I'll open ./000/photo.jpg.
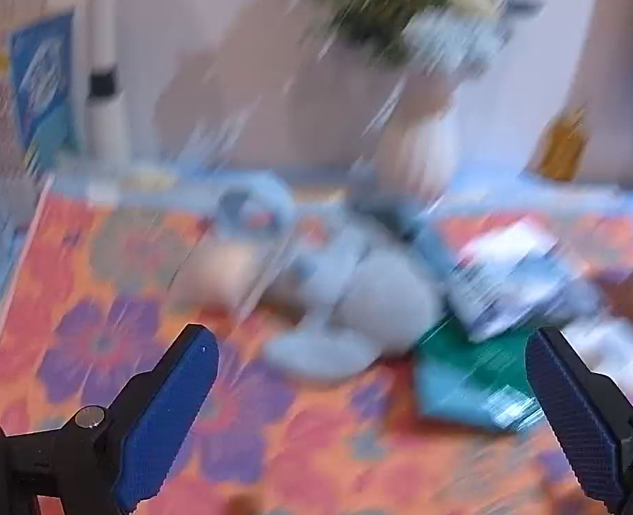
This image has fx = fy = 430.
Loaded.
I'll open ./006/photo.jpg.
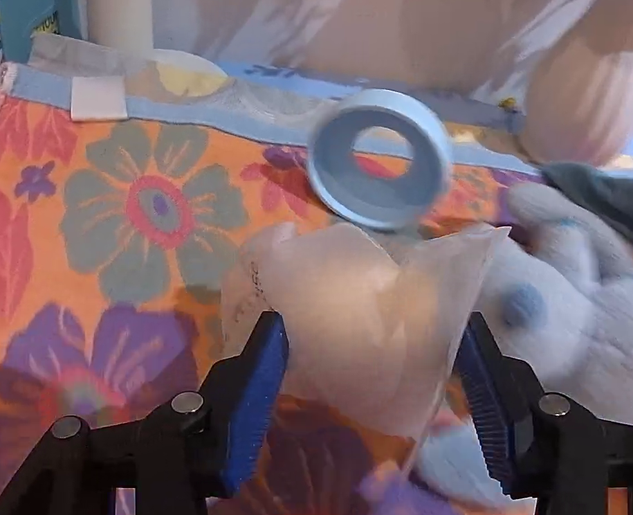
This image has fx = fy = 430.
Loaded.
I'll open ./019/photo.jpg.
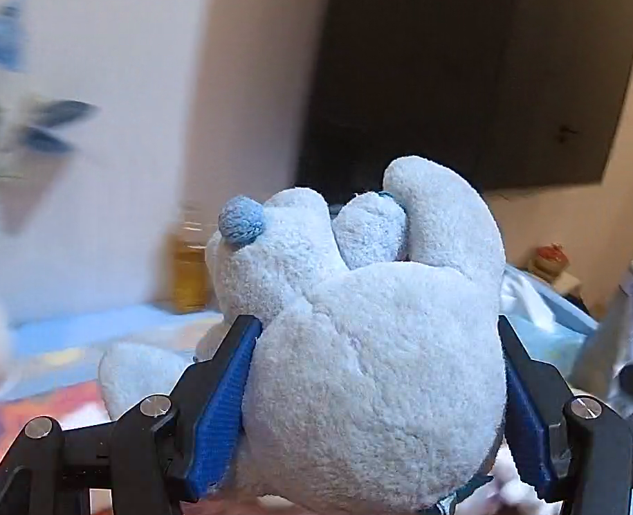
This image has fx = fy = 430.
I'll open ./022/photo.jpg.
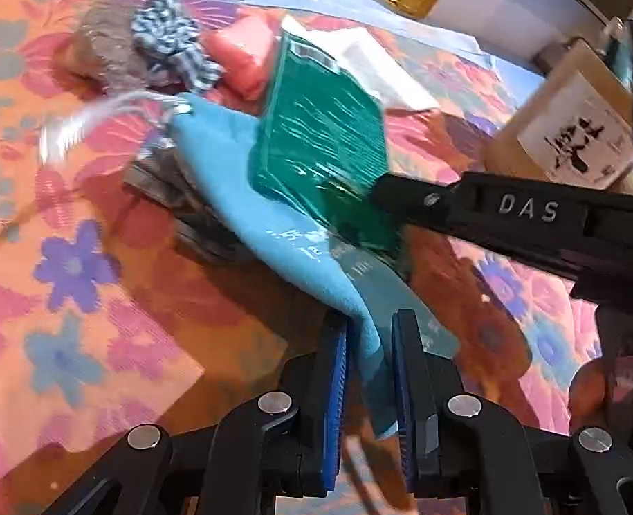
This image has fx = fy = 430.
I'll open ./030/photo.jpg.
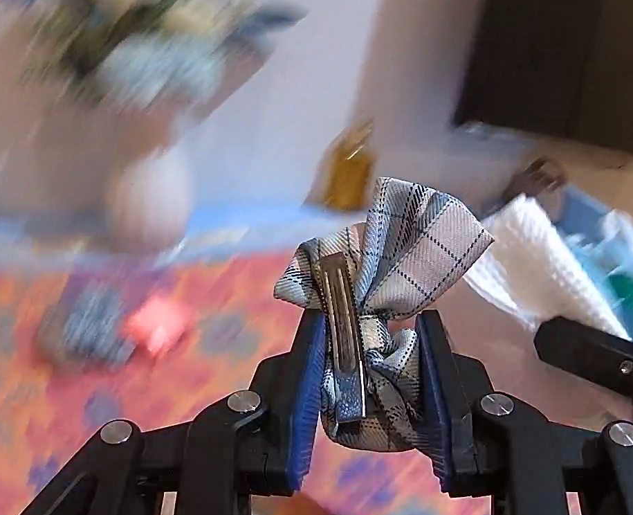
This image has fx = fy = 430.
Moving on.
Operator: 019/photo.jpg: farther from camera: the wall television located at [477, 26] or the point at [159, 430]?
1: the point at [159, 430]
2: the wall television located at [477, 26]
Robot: 2
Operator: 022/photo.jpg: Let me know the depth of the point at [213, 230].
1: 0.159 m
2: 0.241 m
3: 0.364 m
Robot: 1
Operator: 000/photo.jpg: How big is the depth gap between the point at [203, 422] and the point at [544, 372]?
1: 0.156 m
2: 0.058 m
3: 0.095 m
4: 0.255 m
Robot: 1
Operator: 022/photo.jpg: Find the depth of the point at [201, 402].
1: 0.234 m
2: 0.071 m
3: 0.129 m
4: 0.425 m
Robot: 3
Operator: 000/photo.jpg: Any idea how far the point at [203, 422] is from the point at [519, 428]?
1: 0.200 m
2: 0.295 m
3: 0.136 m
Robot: 1
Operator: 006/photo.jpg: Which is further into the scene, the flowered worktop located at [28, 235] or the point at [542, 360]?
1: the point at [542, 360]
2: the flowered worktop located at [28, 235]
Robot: 2
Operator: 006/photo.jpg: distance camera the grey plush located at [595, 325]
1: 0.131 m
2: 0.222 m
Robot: 1
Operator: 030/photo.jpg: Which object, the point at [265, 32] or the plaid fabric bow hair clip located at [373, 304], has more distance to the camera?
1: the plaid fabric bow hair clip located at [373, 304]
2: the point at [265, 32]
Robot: 2
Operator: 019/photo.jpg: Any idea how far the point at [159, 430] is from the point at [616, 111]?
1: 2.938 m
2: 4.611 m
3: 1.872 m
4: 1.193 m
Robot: 4
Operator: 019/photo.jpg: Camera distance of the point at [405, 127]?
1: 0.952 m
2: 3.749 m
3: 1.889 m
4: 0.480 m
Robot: 4
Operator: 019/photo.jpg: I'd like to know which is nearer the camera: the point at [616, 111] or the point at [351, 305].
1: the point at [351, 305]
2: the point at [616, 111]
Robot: 1
